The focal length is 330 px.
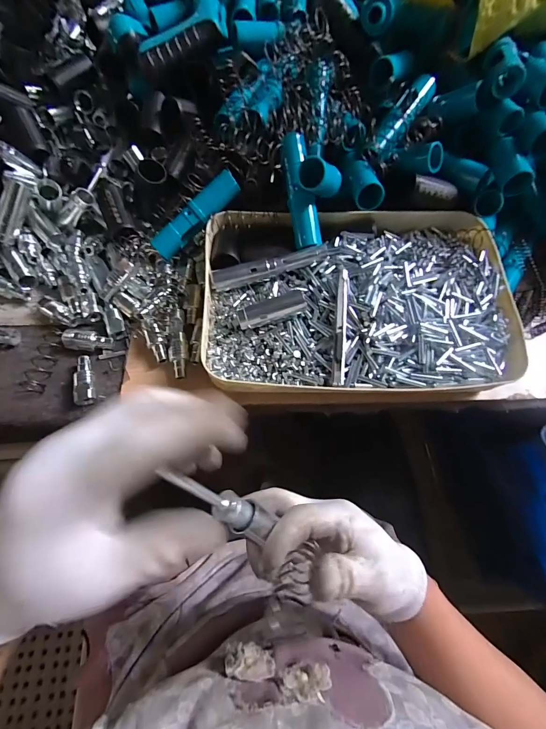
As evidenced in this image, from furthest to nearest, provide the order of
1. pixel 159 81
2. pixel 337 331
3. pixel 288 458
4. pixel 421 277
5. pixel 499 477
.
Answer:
1. pixel 288 458
2. pixel 499 477
3. pixel 159 81
4. pixel 421 277
5. pixel 337 331

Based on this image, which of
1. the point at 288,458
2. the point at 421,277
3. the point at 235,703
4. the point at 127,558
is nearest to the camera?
the point at 127,558

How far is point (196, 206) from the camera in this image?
0.382 meters

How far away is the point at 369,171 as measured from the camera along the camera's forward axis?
0.361m

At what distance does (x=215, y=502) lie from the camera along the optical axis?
211 millimetres

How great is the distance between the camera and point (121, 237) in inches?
15.84

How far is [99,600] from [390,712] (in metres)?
0.187

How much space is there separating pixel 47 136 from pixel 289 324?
1.466 ft

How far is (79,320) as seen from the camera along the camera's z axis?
1.247ft

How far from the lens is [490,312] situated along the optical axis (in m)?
0.348

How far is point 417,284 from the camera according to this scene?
0.352m

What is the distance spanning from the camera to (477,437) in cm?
57.1

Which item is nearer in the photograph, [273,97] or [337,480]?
[273,97]

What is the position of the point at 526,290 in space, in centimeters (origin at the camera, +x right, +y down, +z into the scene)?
(32.5, -9.4, 42.5)

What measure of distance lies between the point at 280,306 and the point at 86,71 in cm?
44.4

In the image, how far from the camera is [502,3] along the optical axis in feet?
1.134

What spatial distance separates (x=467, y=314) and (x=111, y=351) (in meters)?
0.386

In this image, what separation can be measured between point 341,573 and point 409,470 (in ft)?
1.089

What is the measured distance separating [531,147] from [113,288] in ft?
1.568

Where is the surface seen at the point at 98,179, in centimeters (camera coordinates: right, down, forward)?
(-22.1, -23.5, 42.2)

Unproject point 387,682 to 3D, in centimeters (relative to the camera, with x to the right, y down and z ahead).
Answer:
(7.6, 21.0, 21.9)

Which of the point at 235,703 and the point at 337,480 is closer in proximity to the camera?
the point at 235,703

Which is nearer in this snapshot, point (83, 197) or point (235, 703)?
point (235, 703)
